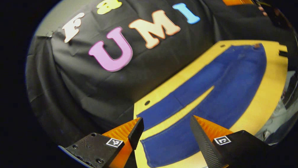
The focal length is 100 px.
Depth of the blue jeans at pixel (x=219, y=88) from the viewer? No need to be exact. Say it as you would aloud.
Fourteen inches
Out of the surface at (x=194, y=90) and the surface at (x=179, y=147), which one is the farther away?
The surface at (x=194, y=90)
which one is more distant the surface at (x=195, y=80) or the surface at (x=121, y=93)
The surface at (x=121, y=93)
